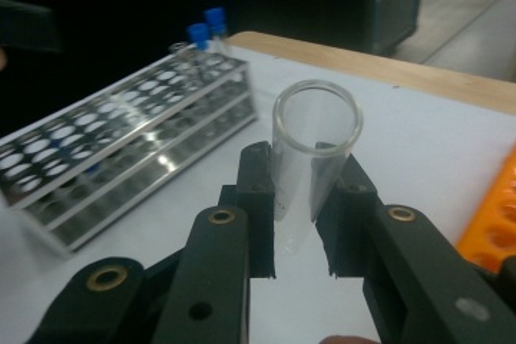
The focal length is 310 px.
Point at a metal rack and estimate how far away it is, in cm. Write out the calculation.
Location: (123, 135)
Edge pixels: (13, 209), (251, 89)
Span in pixels = √((251 - 13)² + (209 - 89)²) = 267 px
Physical span ≈ 24.0 cm
Depth = focal length · physical span / span in pixels = 310 · 24.0 / 267 = 27.9 cm
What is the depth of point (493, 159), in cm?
27.6
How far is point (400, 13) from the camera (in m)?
1.661
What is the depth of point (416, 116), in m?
0.335
